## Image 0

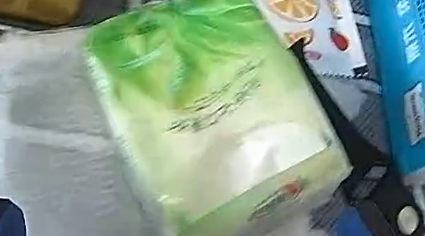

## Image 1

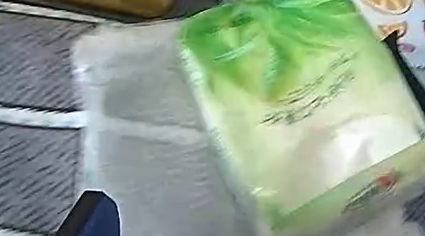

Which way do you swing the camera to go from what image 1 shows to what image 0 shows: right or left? Right.
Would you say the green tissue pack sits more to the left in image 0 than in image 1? Yes.
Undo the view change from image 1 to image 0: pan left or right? Left.
